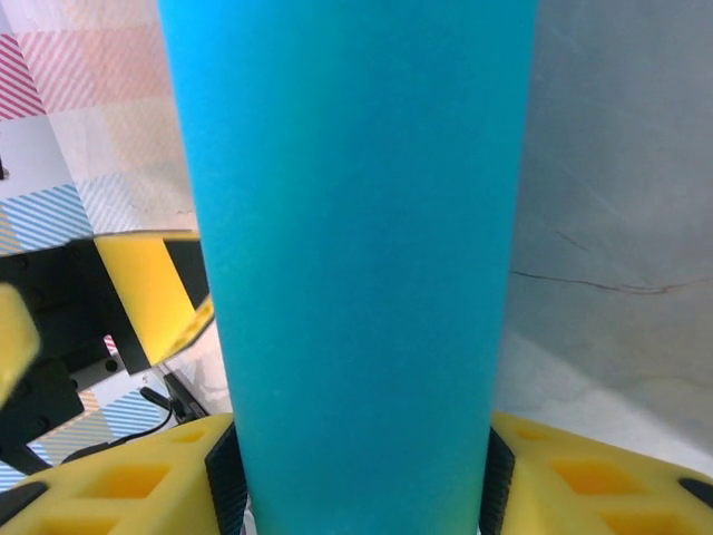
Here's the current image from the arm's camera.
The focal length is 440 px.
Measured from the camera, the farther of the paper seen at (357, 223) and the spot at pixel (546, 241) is the spot at pixel (546, 241).
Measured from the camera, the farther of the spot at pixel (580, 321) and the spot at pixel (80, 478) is the spot at pixel (580, 321).
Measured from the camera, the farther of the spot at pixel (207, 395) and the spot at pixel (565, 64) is the spot at pixel (207, 395).
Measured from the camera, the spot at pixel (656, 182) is 0.074 meters away.
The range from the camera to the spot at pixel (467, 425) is 0.068 meters.
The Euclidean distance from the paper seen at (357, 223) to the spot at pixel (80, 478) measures 0.057 meters.
